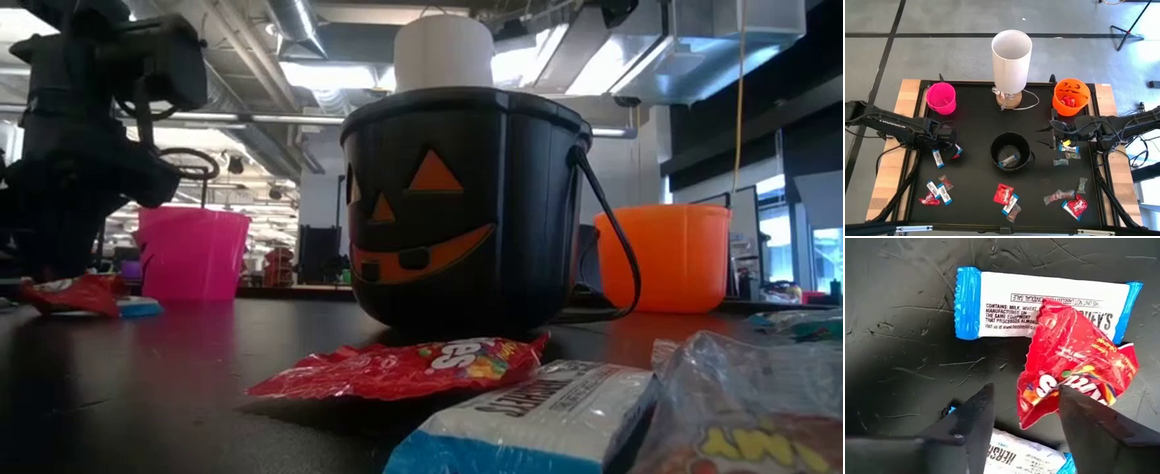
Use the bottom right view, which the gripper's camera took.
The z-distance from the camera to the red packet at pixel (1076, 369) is 9.6 cm.
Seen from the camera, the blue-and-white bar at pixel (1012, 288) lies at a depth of 10.1 cm.
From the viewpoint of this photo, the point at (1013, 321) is 10.7 cm away.
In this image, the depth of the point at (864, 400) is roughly 12.0 cm.
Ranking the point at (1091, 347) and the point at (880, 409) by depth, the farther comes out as the point at (880, 409).
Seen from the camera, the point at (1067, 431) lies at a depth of 8.8 cm.
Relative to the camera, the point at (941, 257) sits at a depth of 9.9 cm.
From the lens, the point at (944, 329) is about 11.2 cm away.
